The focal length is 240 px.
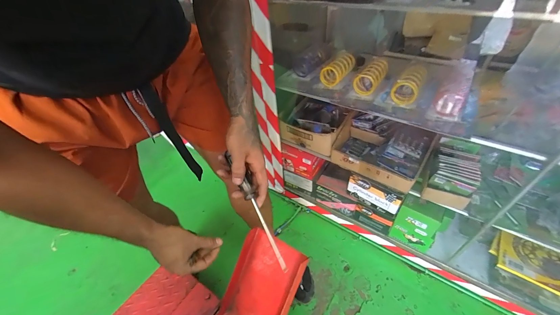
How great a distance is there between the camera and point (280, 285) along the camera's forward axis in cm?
59.2

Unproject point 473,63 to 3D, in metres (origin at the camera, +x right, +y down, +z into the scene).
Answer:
(1.252, -0.608, 1.530)

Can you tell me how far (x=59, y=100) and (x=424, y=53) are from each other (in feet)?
5.749

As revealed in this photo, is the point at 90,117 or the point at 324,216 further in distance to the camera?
the point at 324,216

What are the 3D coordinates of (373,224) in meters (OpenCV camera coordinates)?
(0.329, 0.236, 0.832)

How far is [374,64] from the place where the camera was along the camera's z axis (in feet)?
2.212

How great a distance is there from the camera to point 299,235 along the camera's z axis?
97.0 cm

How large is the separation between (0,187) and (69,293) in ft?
3.001

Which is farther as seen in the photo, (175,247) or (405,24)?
(405,24)

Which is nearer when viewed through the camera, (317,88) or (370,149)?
(317,88)

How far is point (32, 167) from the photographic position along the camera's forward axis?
27.3cm

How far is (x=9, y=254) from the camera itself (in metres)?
1.015

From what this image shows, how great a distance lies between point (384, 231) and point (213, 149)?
651 mm

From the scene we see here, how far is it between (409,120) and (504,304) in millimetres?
666

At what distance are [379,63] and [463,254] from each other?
2.177 ft

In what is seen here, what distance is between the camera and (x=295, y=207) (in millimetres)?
1051

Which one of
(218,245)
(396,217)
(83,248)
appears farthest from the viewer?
(83,248)

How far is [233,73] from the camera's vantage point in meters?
0.409

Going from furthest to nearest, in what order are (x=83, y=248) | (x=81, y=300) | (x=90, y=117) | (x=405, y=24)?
1. (x=405, y=24)
2. (x=83, y=248)
3. (x=81, y=300)
4. (x=90, y=117)

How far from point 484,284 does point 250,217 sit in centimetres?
72.5

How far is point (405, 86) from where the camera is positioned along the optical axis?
59.8 cm

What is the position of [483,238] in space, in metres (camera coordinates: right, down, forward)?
(0.679, 0.269, 0.789)

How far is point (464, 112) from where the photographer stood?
55.7cm
